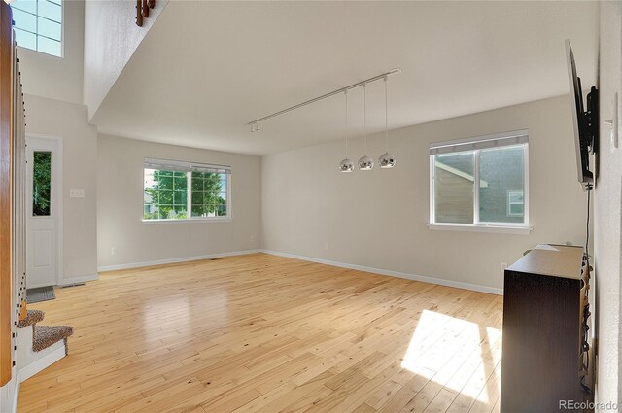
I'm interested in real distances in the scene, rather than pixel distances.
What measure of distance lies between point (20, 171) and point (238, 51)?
1.86 meters

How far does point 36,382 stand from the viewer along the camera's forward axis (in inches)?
81.0

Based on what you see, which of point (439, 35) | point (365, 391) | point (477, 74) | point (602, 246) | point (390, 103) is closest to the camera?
point (602, 246)

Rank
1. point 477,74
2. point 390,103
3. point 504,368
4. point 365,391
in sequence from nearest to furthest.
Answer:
point 504,368
point 365,391
point 477,74
point 390,103

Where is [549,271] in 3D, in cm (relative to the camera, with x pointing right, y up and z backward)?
(128, -35, -155)

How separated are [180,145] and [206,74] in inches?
153

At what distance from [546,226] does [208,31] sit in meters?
4.36

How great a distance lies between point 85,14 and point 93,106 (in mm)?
2311

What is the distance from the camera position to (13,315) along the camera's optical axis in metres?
1.55

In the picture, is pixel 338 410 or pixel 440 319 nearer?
pixel 338 410

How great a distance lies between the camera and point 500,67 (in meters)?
2.82

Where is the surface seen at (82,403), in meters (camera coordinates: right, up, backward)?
(-1.44, -1.24, -1.82)

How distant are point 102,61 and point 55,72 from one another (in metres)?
2.03

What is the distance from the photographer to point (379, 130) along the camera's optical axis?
521cm

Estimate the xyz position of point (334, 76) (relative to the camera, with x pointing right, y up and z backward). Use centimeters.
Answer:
(25, 135, -301)

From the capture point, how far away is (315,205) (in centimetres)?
653

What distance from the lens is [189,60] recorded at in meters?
2.73

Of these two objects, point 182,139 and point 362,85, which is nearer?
point 362,85

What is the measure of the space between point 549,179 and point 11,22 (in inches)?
195

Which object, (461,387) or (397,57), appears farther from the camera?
(397,57)

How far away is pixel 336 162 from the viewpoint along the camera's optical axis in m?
6.08

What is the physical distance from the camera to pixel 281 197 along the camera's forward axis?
7379 mm

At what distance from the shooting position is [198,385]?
201 cm
